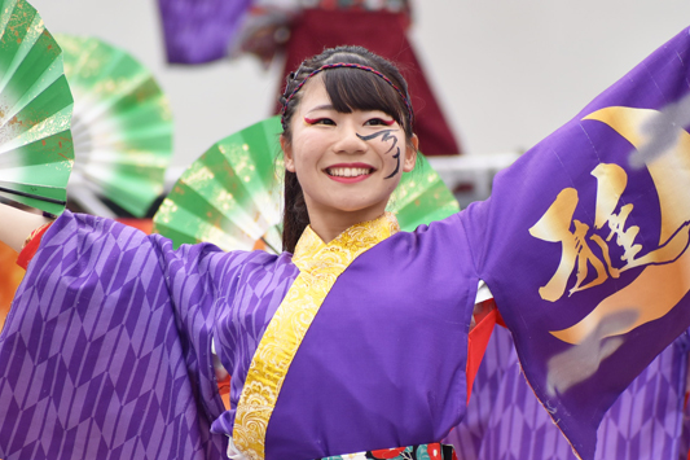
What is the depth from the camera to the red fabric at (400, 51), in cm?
936.4
